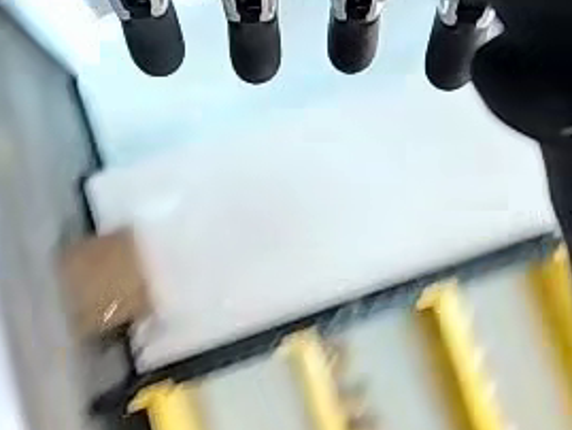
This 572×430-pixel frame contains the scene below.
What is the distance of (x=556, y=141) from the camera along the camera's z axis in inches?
2.73

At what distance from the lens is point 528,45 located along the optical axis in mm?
69

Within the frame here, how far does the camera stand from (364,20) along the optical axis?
0.197 metres

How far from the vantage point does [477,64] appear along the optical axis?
3.01 inches

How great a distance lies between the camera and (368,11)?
0.629 feet

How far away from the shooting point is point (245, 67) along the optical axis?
20.6cm
